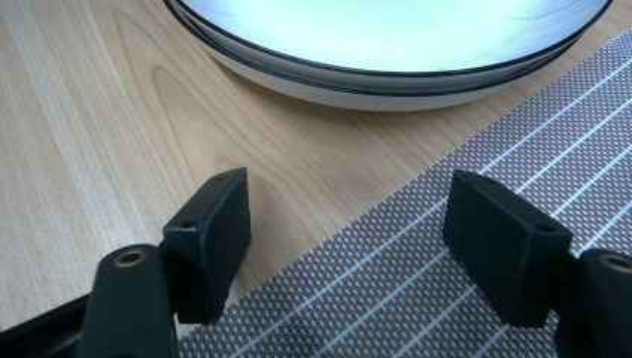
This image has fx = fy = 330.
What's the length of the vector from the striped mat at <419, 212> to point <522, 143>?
5.3 centimeters
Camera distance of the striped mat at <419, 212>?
10.9 centimeters
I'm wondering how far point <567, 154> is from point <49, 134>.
19.8 centimeters
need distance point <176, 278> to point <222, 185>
2.5 centimeters
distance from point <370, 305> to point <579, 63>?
14.6 centimeters
